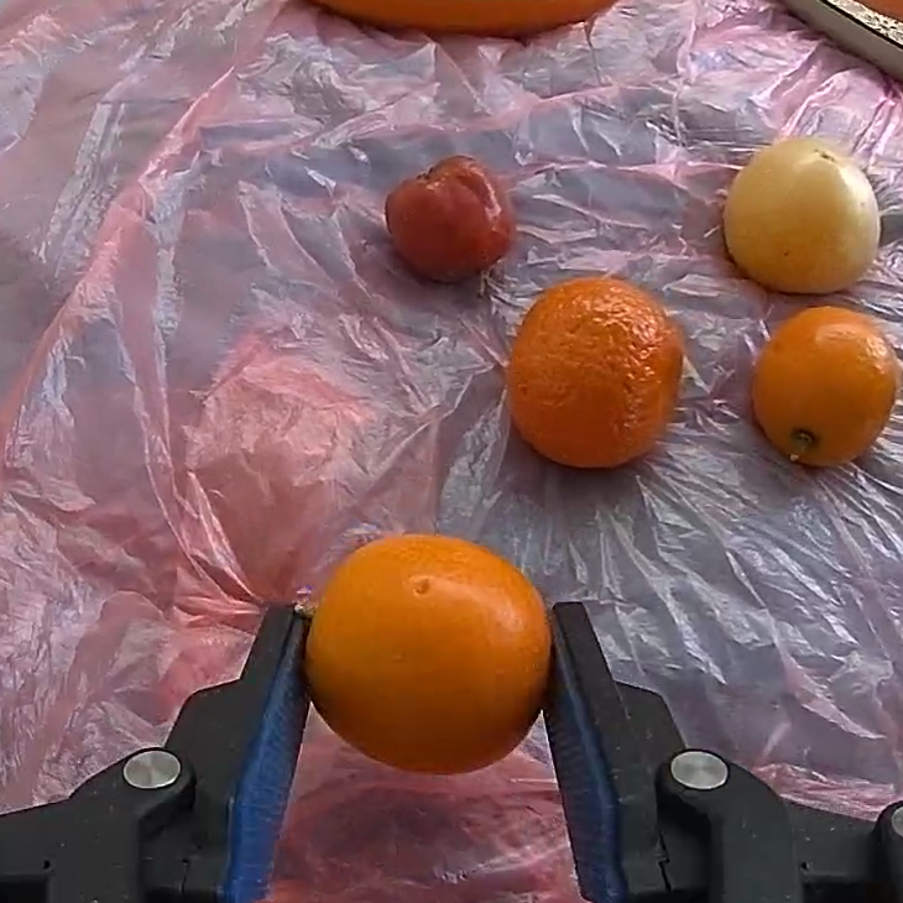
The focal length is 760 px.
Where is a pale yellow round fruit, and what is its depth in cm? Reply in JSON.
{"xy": [799, 213], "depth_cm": 19.5}
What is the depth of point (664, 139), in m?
0.228
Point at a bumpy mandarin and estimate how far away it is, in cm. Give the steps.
Pixel: (595, 370)
Edge pixels: (568, 467), (623, 280)
Span in pixels = √((623 - 568)² + (467 - 280)²) = 195 px
True span ≈ 4.5 cm
Depth = focal length · true span / span in pixels = 760 · 4.5 / 195 = 17.5 cm
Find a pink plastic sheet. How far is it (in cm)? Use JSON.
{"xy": [69, 364], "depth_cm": 16.1}
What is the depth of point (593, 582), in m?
0.159
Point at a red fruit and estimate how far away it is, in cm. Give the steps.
Pixel: (450, 213)
Edge pixels: (394, 253), (502, 195)
Span in pixels = √((502 - 394)² + (253 - 195)²) = 123 px
True span ≈ 3.3 cm
Depth = focal length · true span / span in pixels = 760 · 3.3 / 123 = 20.4 cm
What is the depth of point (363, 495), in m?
0.165
